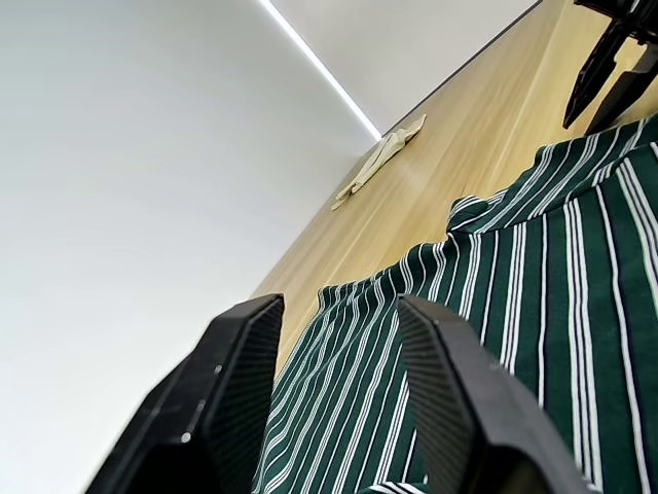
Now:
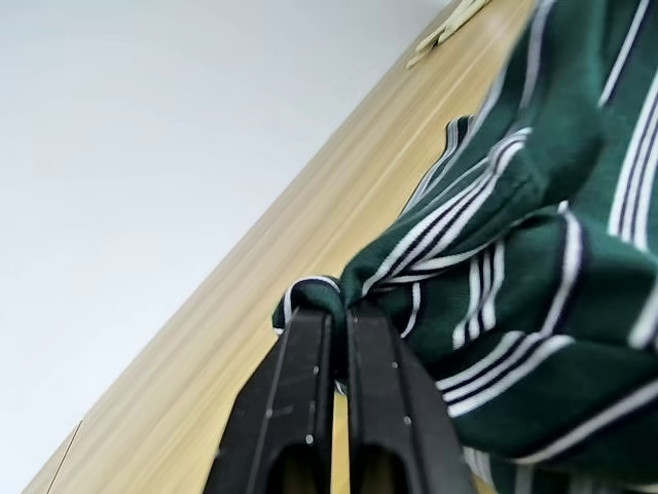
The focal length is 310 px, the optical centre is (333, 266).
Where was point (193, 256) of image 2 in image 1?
[127, 399]
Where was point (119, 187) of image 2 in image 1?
[54, 339]
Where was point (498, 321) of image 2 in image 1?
moved
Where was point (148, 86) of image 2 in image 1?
[93, 246]
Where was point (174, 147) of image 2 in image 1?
[114, 294]
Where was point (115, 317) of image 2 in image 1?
[38, 478]
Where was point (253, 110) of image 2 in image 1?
[193, 253]
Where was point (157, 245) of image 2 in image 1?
[89, 392]
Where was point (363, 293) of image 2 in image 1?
moved
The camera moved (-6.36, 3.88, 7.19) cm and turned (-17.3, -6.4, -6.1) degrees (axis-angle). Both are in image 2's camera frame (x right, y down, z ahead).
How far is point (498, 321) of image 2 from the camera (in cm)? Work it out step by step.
In image 1: it moved, so can't triangulate
Estimated depth ≈ 7.6 cm
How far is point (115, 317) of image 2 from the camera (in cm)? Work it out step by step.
In image 1: (38, 478)
Lens distortion: too large to triangulate
Estimated depth ≈ 55.4 cm
